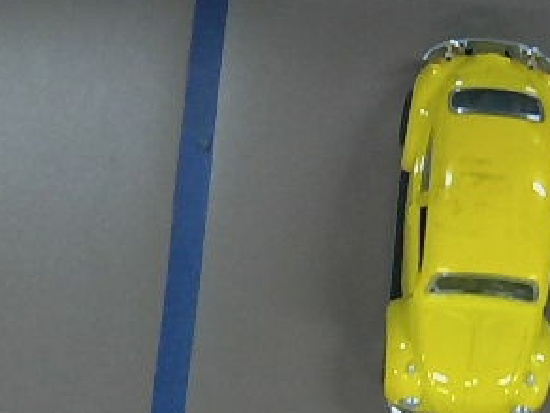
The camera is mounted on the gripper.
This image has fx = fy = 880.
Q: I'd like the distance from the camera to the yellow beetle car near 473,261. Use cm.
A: Roughly 22.9 cm.
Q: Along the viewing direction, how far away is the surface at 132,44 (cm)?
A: It's 28.0 cm away.
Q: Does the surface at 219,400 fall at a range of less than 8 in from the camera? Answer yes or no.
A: no
